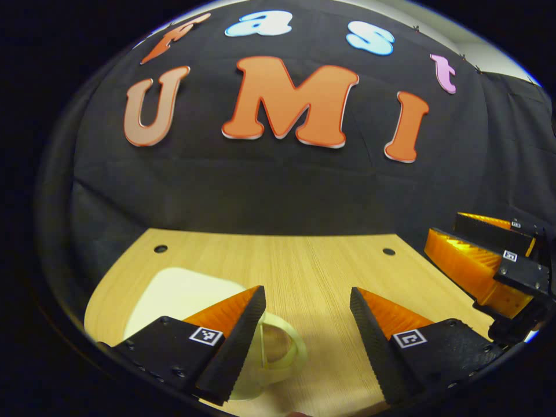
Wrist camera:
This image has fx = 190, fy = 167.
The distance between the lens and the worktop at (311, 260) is 57.6 centimetres.
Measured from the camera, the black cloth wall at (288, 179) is 57.5 centimetres away.
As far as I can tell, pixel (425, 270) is 46.8 centimetres from the camera.
